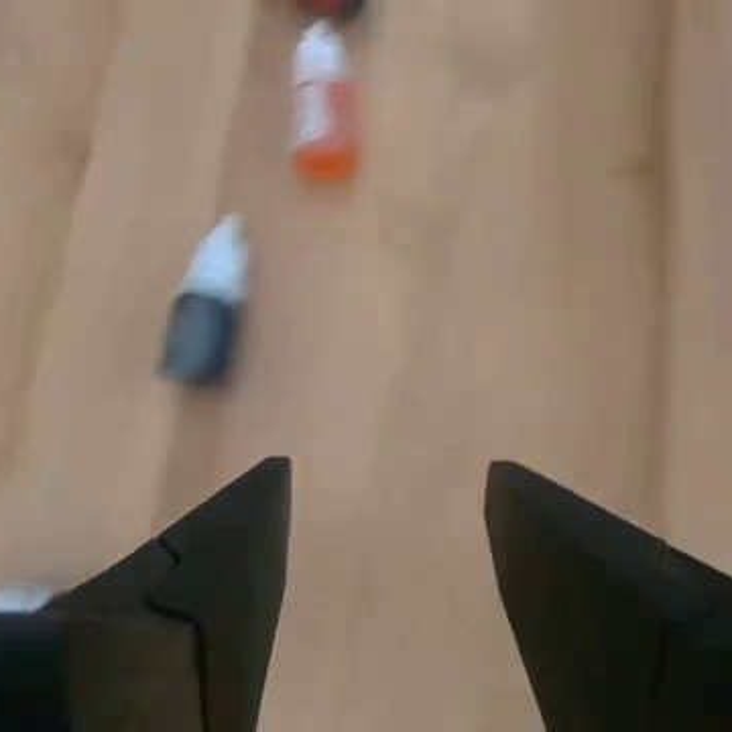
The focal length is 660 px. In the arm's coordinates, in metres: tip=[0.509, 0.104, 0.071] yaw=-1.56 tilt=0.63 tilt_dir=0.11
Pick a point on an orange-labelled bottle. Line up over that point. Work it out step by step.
Orange-labelled bottle: pixel (326, 125)
Spot straight below the gripper: (398, 508)
Offset right in the image ≈ -0.020 m
Offset up in the image ≈ 0.108 m
Image right, in the arm's axes = (cos(yaw), sin(yaw)) = (cos(-1.56), sin(-1.56)) = (0.011, -1.000)
Image up, in the arm's axes = (-sin(yaw), cos(yaw)) = (1.000, 0.011)
Move = offset right · image right + offset up · image up = -0.020 · (0.011, -1.000) + 0.108 · (1.000, 0.011) = (0.108, 0.021) m
Goal = tip + move = (0.509, 0.104) + (0.108, 0.021) = (0.617, 0.125) m
Distance to move = √(0.108² + 0.021²) = 0.110 m
Lined up already (within 0.02 m)? 0.110 ≥ 0.02, so no
